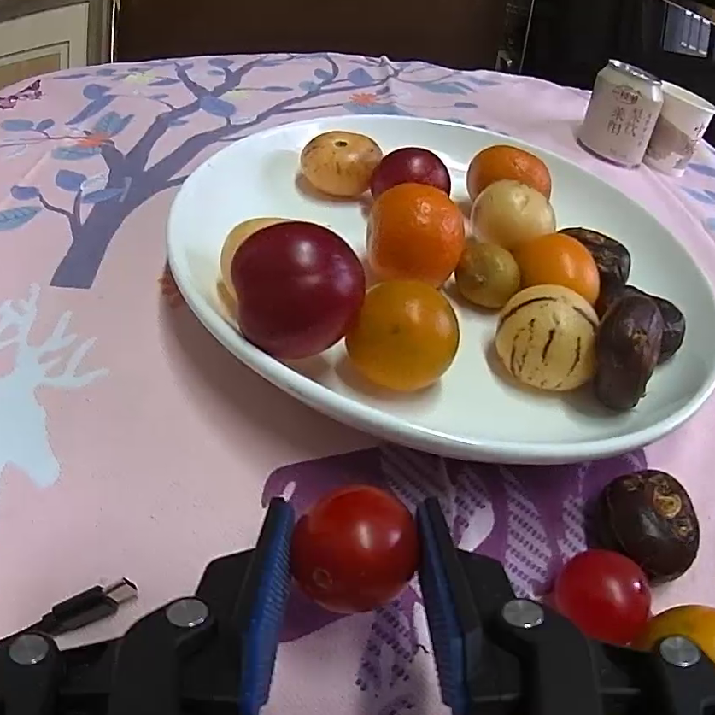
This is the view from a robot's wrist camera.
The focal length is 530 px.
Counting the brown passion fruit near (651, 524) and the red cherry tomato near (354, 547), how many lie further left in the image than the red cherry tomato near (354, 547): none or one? None.
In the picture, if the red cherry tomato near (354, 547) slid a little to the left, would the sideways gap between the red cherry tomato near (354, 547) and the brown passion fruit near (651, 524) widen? Yes.
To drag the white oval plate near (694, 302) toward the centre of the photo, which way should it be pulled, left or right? Left.
